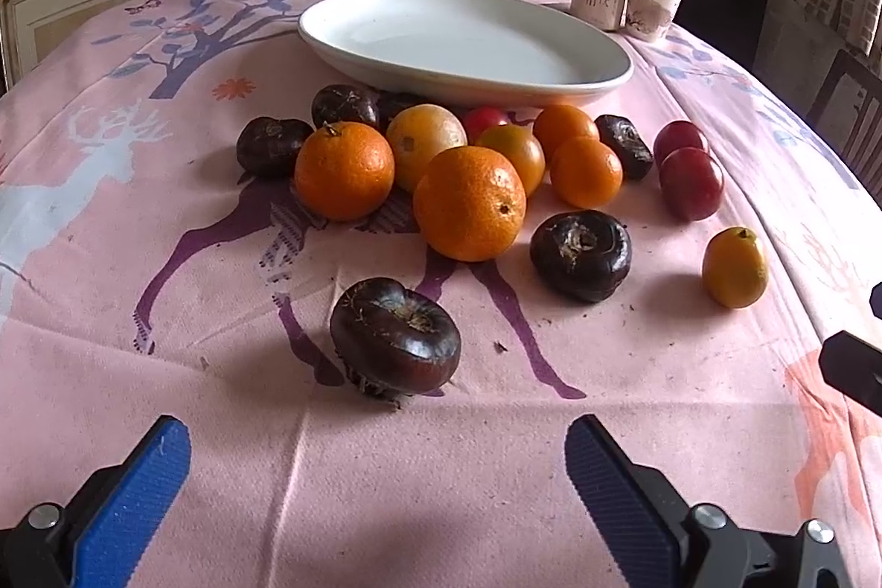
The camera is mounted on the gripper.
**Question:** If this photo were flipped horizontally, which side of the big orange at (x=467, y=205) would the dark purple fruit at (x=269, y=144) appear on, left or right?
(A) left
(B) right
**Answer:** B

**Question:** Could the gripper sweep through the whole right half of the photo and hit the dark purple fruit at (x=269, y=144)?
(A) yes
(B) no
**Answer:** B

